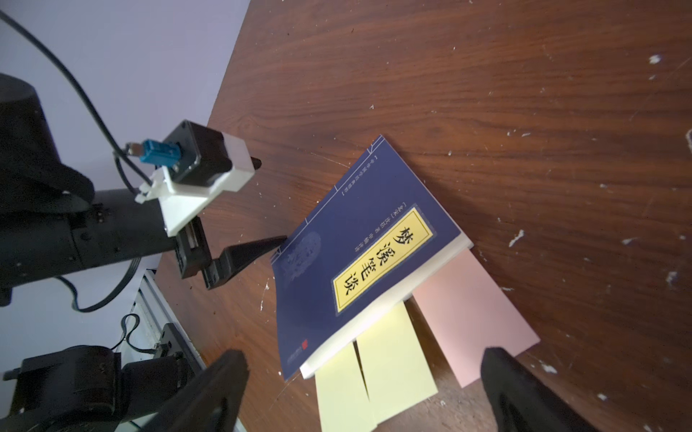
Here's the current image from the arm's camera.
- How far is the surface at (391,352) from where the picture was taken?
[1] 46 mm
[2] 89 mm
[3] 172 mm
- [3]
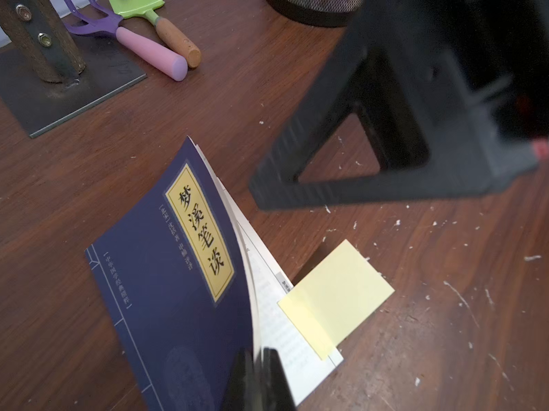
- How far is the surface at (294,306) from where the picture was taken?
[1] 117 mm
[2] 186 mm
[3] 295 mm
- [2]
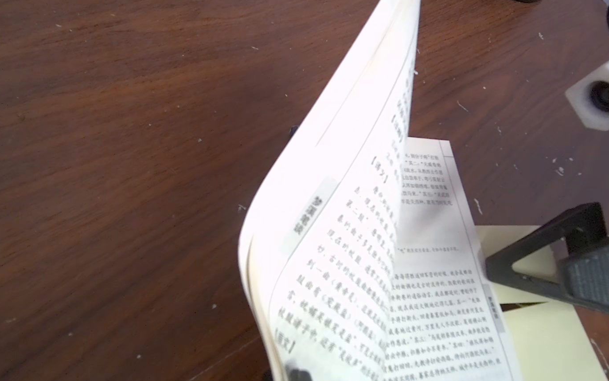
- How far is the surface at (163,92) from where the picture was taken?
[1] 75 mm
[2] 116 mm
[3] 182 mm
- [3]
